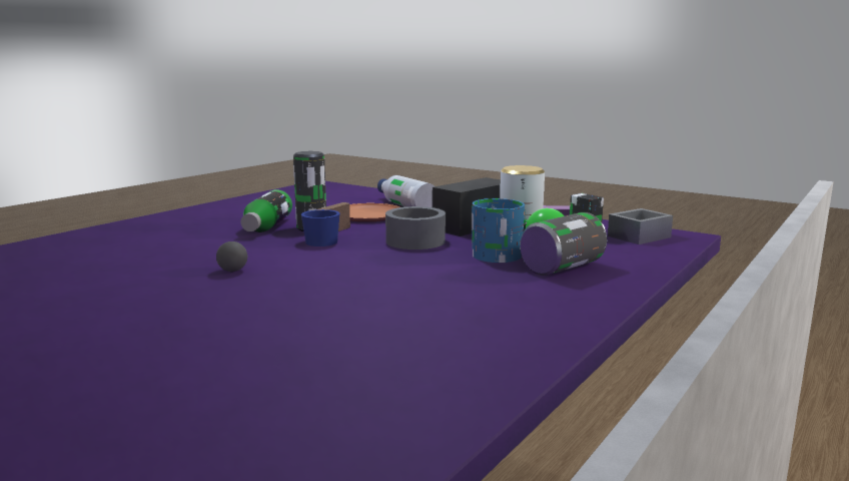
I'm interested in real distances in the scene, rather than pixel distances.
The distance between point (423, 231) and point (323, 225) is 159 mm.
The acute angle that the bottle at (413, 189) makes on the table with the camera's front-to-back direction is 35 degrees.
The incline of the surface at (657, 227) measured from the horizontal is 90 degrees.
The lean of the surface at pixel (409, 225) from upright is 0 degrees.
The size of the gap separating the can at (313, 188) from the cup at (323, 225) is 37 mm.
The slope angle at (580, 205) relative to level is 90 degrees.
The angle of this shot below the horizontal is 15 degrees.
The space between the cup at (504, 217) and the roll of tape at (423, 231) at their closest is 62 mm.
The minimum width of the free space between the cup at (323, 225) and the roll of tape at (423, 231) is 74 mm.
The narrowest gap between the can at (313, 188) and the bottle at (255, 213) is 28 mm.
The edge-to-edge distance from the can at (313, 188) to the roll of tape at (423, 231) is 126 mm.
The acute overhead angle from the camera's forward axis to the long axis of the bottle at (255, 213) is 7 degrees.
